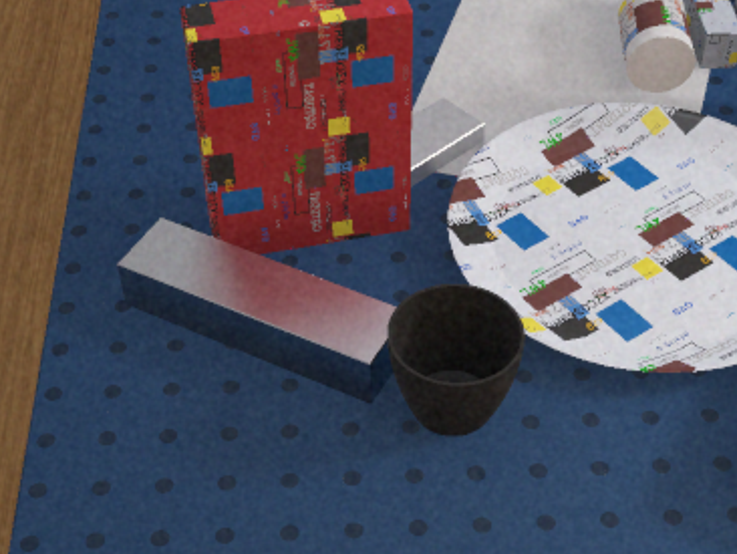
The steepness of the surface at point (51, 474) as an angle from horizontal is 0 degrees.
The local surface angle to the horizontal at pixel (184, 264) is 0 degrees.
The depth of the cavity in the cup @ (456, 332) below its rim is 64 mm.
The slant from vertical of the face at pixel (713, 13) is 89 degrees.
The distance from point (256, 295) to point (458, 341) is 135 mm.
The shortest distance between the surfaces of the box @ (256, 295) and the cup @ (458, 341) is 8 mm.
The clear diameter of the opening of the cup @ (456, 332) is 79 mm.
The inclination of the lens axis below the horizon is 45 degrees.
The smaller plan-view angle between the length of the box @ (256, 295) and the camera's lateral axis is 28 degrees.
